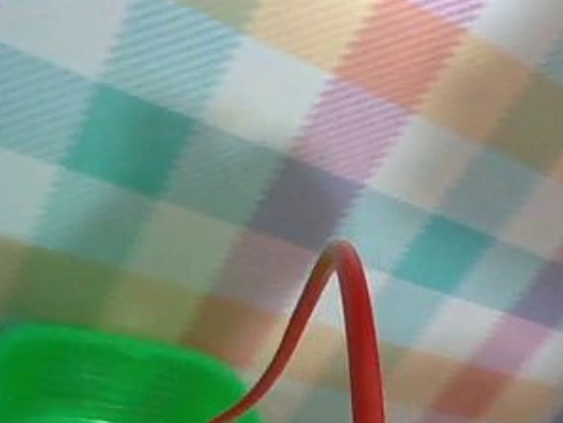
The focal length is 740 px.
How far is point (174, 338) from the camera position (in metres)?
0.795

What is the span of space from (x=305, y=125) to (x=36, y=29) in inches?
9.07

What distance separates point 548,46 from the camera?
67.0 cm

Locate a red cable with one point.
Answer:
(365, 401)

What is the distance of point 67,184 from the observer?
0.672 meters

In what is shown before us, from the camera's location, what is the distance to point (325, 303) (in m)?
0.802

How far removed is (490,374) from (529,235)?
8.81 inches

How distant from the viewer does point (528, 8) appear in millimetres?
646

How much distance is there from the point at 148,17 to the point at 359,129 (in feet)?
0.685

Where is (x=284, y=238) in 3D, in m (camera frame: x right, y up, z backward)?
(0.005, -0.028, -0.745)

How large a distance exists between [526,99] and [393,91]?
13.6 centimetres

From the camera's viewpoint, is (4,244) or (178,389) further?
(178,389)

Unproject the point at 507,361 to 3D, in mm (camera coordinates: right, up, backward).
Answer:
(289, -192, -916)

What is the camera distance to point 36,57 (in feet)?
1.986

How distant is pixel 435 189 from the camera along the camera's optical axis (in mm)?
742

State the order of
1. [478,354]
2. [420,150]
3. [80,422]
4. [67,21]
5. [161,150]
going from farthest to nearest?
1. [478,354]
2. [80,422]
3. [420,150]
4. [161,150]
5. [67,21]

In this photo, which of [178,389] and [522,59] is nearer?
[522,59]

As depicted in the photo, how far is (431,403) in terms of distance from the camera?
0.936 meters
